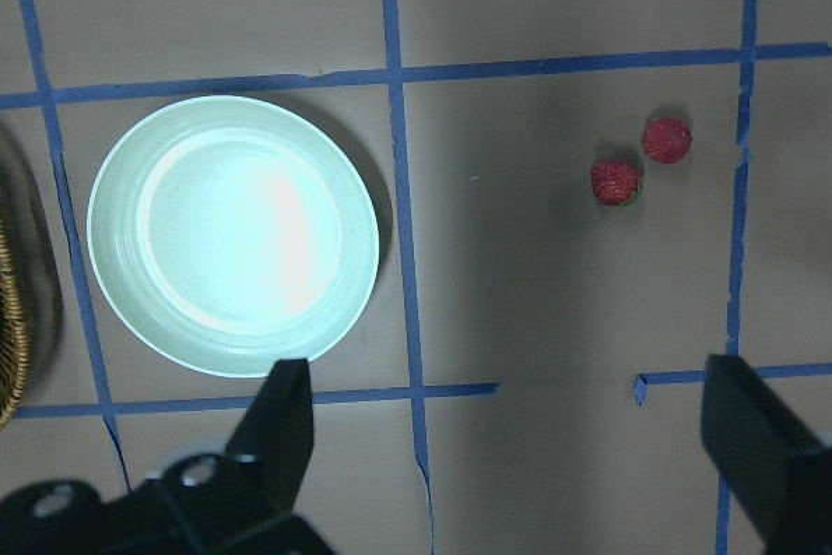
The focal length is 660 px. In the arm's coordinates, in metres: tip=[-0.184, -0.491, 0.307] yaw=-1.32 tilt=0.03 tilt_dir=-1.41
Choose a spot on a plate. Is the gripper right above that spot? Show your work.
Plate: pixel (234, 236)
Where the gripper would land: (473, 180)
Offset right in the image ≈ -0.170 m
Offset up in the image ≈ -0.037 m
Image right, in the arm's axes = (cos(yaw), sin(yaw)) = (cos(-1.32), sin(-1.32)) = (0.248, -0.969)
Image up, in the arm's axes = (-sin(yaw), cos(yaw)) = (0.969, 0.248)
Move = offset right × image right + offset up × image up = -0.170 × (0.248, -0.969) + (-0.037) × (0.969, 0.248) = (-0.078, 0.156) m
Target = tip + move = (-0.184, -0.491) + (-0.078, 0.156) = (-0.262, -0.335) m
Distance to move = √((-0.078)² + 0.156²) = 0.174 m
Lined up (within 0.02 m)? 0.174 ≥ 0.02, so no
